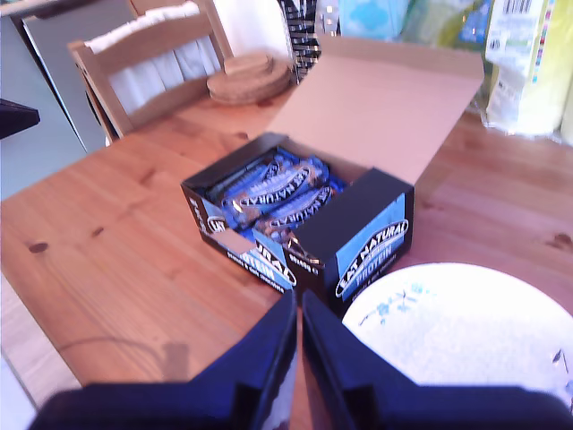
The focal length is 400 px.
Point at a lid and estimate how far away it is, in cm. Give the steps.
Location: (379, 105)
Endpoints: (354, 161), (397, 43)
Apparent span = √((397 - 354)² + (161 - 43)²) = 126 px
Real span ≈ 15.3 cm
Depth = focal length × real span / apparent span = 400 × 15.3 / 126 = 48.6 cm
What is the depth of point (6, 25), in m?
1.679
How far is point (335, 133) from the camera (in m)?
0.487
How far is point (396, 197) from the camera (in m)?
0.389
